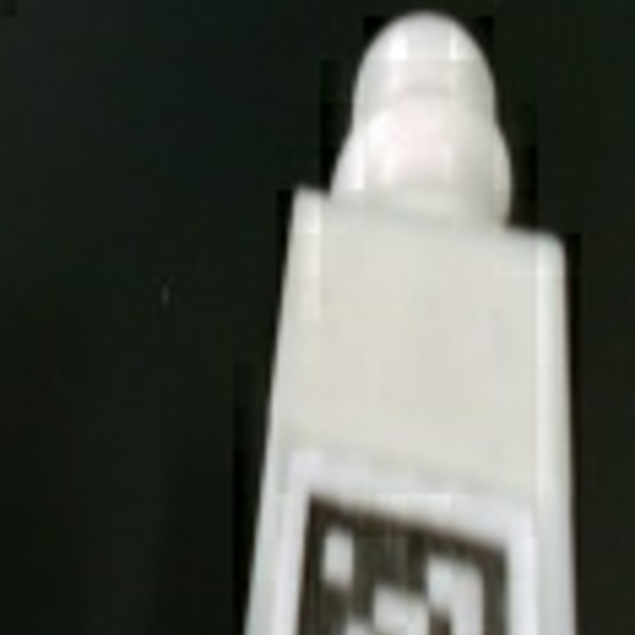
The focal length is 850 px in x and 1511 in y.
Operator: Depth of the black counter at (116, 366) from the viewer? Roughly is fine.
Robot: 13 cm.
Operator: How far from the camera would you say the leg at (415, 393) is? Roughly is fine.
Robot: 9 cm.
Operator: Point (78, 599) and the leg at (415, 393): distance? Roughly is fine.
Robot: 5 cm.
